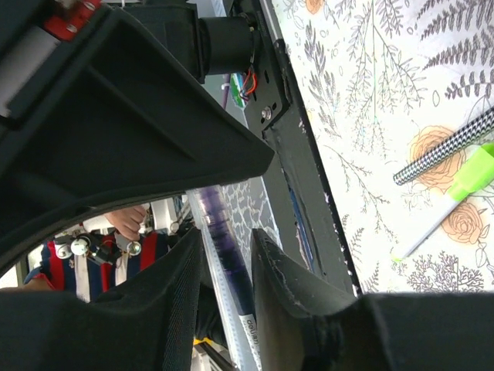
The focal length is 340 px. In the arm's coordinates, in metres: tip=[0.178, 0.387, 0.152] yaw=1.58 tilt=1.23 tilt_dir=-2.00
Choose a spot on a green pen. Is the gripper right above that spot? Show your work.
Green pen: at (491, 158)
Going straight down, the gripper lands at: (458, 178)
Gap right in the picture ≈ 0.020 m
Gap up in the picture ≈ 0.021 m
Picture right, in the arm's axes = (cos(yaw), sin(yaw)) = (cos(1.58), sin(1.58)) = (-0.009, 1.000)
Picture up, in the arm's axes = (-sin(yaw), cos(yaw)) = (-1.000, -0.009)
Move = gap right × picture right + gap up × picture up = 0.020 × (-0.009, 1.000) + 0.021 × (-1.000, -0.009) = (-0.021, 0.020) m
Goal = tip + move = (0.178, 0.387) + (-0.021, 0.020) = (0.157, 0.407) m
Length of the move = √((-0.021)² + 0.020²) = 0.029 m
Lined up (within 0.02 m)? 0.029 ≥ 0.02, so no
